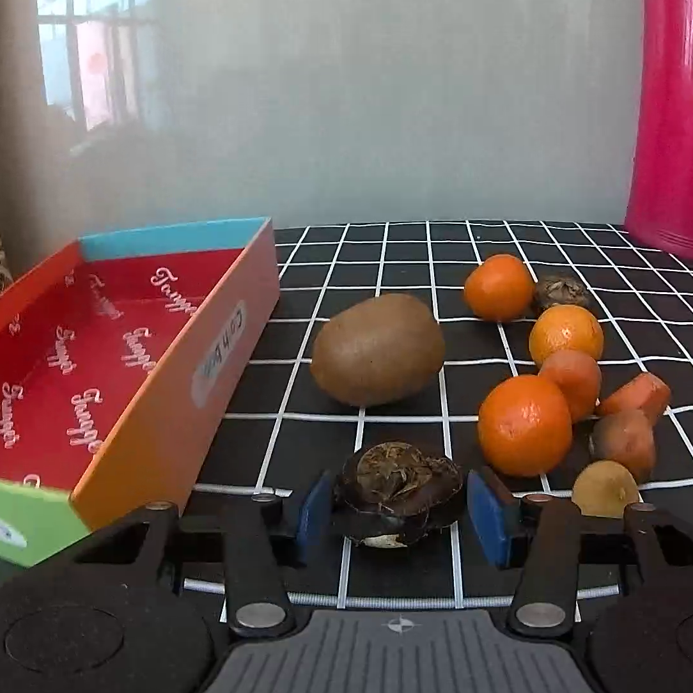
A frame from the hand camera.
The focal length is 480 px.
How much is the distance from the box at 76,404 to the kiwi at 378,352? No need to be exact.

18 cm

The kiwi at 378,352 width? No need to be exact.

Close to 6 cm.

I want to know how far the box is from the camera. No need to be exact.

I'd say 23 cm.

depth from camera for the kiwi at 378,352
No need to be exact.

That's 21 cm.

